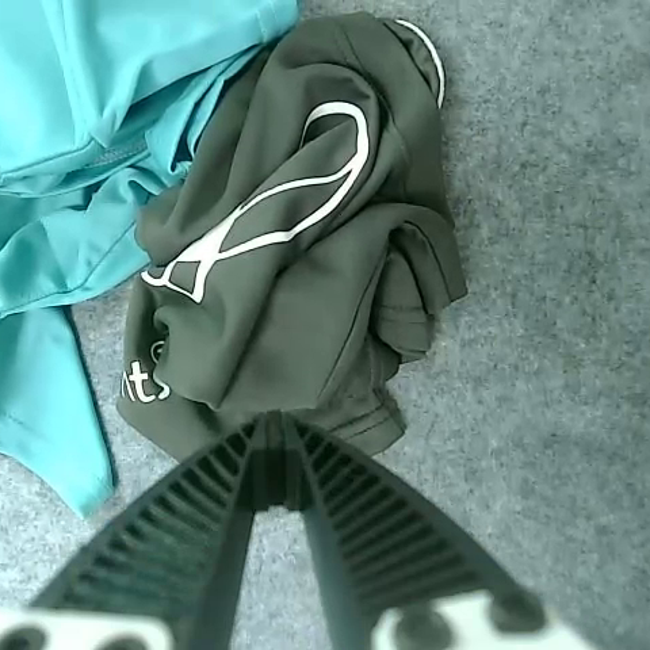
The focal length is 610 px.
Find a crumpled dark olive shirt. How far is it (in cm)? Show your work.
Location: (295, 259)
Edges: (139, 240), (454, 231)
Span in pixels = √((454 - 139)² + (240 - 231)²) = 315 px
Physical span ≈ 11.4 cm
Distance from the camera = focal length × physical span / span in pixels = 610 × 11.4 / 315 = 22.1 cm
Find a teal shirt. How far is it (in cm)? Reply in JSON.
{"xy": [25, 190], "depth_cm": 22.7}
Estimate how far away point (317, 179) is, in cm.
20.9
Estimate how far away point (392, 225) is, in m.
0.213
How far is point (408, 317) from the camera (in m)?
0.227
